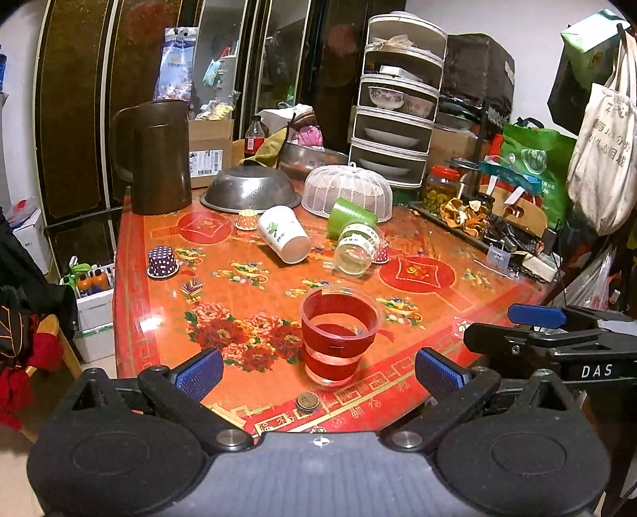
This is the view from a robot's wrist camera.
From the camera's viewpoint, is the spot located at (x=470, y=215) closer in than pixel (x=119, y=370)? (Y/N)
=> N.
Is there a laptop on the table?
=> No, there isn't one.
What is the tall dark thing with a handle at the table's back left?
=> A pitcher or jug.
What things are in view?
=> A floral tablecloth, several cups, a glass jar, a dark pitcher, an upturned metal bowl, a white mesh cover, stacked white containers, hanging bags and black gripper jaws.
Is the distance from the camera to the brown jug located at (x=153, y=155) smaller than the distance from the camera to pixel (x=403, y=335)? (Y/N)
=> N.
